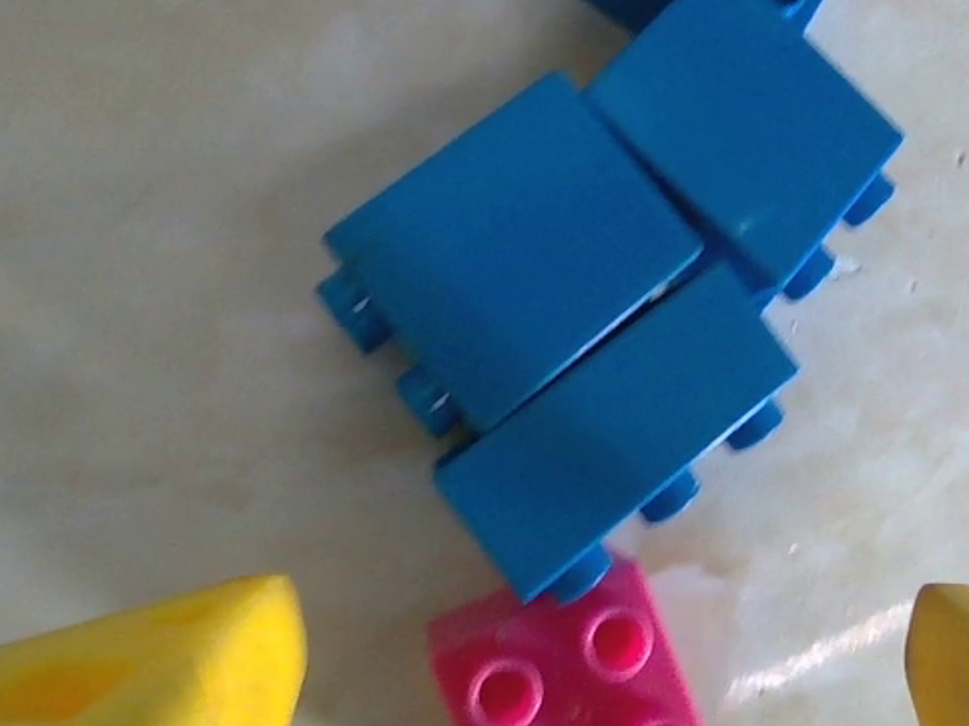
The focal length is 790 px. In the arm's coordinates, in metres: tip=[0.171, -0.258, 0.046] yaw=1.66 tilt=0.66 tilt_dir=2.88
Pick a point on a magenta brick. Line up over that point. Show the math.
Magenta brick: at (566, 698)
Going straight down, the gripper lands at: (583, 605)
Offset right in the picture: about -0.001 m
Offset up in the picture: about -0.013 m
Picture right, in the arm's axes = (cos(yaw), sin(yaw)) = (cos(1.66), sin(1.66)) = (-0.089, 0.996)
Picture up, in the arm's axes = (-sin(yaw), cos(yaw)) = (-0.996, -0.089)
Move = offset right * picture right + offset up * picture up = -0.001 * (-0.089, 0.996) + (-0.013) * (-0.996, -0.089) = (0.013, 0.000) m
Goal = tip + move = (0.171, -0.258) + (0.013, 0.000) = (0.184, -0.258) m
Distance to move = sqrt(0.013^2 + 0.000^2) = 0.013 m
Lined up before the move (within 0.02 m)? 0.013 < 0.02, so yes
